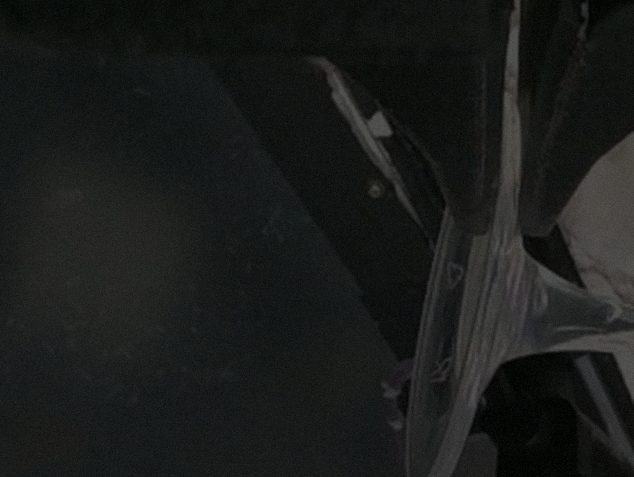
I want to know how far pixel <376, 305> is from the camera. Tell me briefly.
The depth is 62.3 cm.

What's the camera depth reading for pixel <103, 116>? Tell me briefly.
Roughly 56.8 cm.

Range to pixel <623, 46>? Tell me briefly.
Depth: 7.3 cm.

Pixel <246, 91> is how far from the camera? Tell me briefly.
Pixel <246, 91> sits about 54.6 cm away.

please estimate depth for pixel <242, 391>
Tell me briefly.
Depth: 68.4 cm.

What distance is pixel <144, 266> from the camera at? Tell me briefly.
The camera is 62.7 cm from pixel <144, 266>.

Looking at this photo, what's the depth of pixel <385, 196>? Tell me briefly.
It's about 57.5 cm away.

